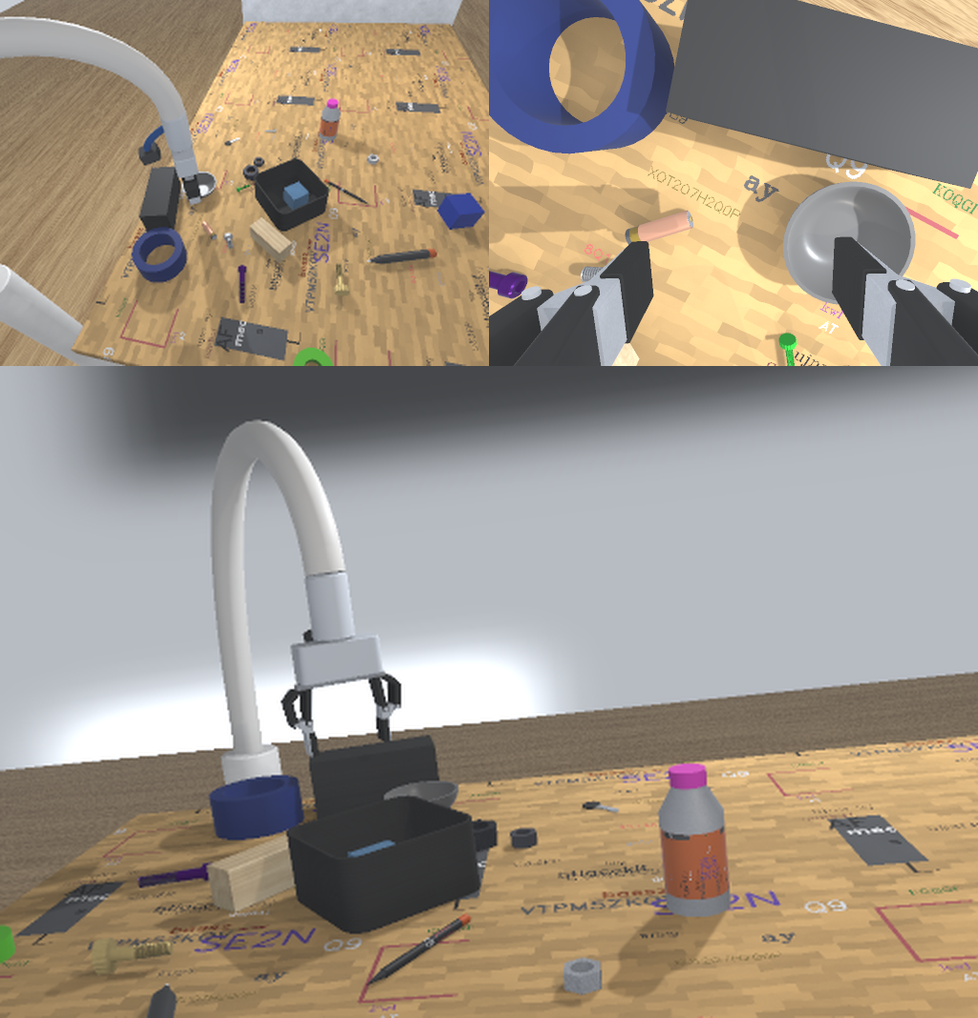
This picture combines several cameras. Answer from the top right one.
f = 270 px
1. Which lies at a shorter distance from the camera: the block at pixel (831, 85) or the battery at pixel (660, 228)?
block
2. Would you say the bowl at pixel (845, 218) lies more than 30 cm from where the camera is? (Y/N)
N
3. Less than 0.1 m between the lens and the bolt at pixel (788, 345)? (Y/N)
N
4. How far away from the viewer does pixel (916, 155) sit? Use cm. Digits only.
13.3
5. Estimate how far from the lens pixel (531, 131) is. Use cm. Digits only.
15.7
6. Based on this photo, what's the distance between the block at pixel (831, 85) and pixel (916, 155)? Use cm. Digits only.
5.4
